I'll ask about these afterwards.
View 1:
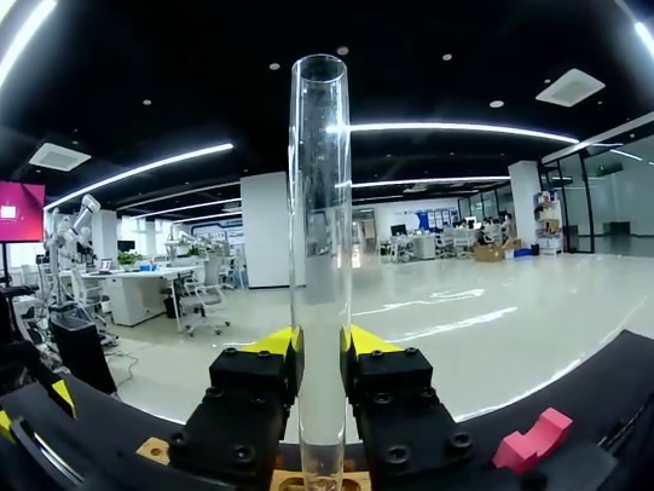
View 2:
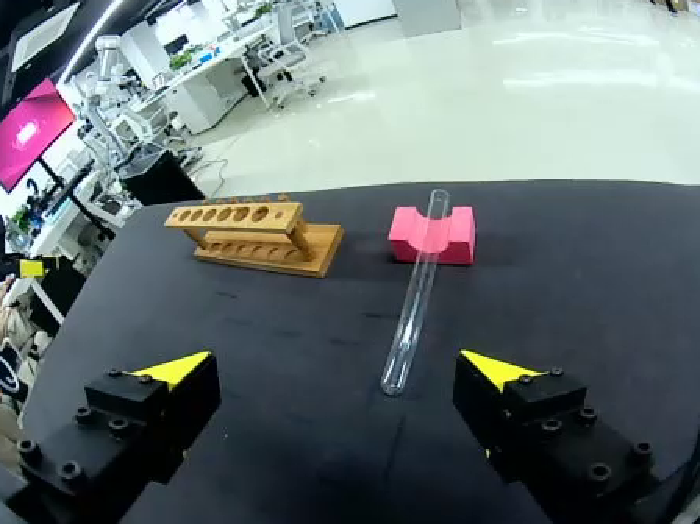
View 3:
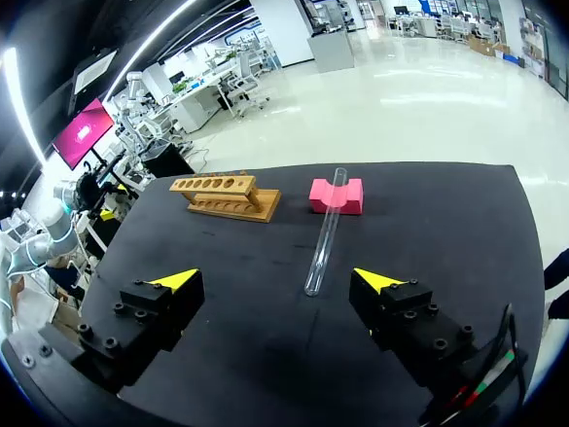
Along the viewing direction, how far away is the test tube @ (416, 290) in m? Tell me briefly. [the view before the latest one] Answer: The estimated depth of the test tube @ (416, 290) from the camera is 0.31 m.
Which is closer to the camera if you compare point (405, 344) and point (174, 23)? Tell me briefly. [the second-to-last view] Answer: Comparing point (405, 344) with point (174, 23), the nearer to the camera is point (405, 344).
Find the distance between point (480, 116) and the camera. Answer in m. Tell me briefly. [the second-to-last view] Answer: Looking through the camera, point (480, 116) is about 1.79 m away.
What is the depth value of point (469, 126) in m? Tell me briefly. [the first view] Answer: Point (469, 126) sits 3.43 m from the camera.
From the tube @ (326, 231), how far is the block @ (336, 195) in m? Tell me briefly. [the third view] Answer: The estimated distance from the block @ (336, 195) to the tube @ (326, 231) is 0.06 m.
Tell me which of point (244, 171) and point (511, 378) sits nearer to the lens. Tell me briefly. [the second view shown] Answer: Checking point (244, 171) against point (511, 378), the one with less depth is point (511, 378).
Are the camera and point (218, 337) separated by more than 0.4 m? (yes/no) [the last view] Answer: No
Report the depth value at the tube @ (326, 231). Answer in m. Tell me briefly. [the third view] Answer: From the lens, the tube @ (326, 231) is about 0.30 m away.
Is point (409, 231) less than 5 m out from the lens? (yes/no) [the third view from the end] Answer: No
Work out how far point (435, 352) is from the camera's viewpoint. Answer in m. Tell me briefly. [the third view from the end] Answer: Point (435, 352) sits 1.90 m from the camera.
